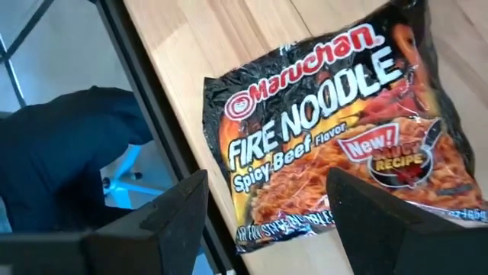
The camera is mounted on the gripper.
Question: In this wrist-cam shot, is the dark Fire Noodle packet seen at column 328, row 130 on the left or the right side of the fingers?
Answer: The dark Fire Noodle packet seen at column 328, row 130? right.

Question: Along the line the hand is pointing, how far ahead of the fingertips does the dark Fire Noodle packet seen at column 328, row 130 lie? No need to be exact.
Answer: Something like 0.02 metres.

